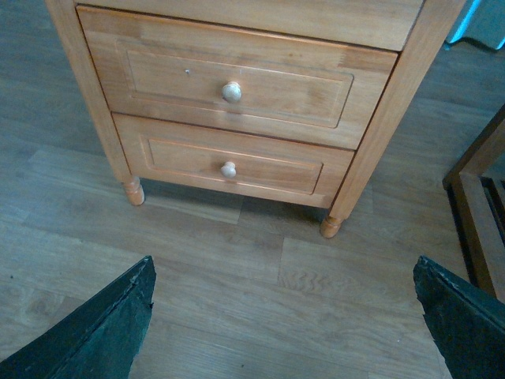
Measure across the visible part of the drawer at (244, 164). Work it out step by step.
True size ≈ 36.1 cm
Endpoints: (122, 144), (341, 180)
Size in the image = √((341 − 122)² + (180 − 144)²) = 222 px
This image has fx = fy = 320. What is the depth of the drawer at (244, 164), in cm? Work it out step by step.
Depth = focal length × true size / size in the image = 320 × 36.1 / 222 = 52.0 cm
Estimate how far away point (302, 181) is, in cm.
52.6
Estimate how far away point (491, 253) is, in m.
0.60
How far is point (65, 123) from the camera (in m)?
0.83
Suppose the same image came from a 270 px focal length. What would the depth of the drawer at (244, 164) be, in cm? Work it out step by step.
Depth = focal length × true size / size in the image = 270 × 36.1 / 222 = 43.9 cm
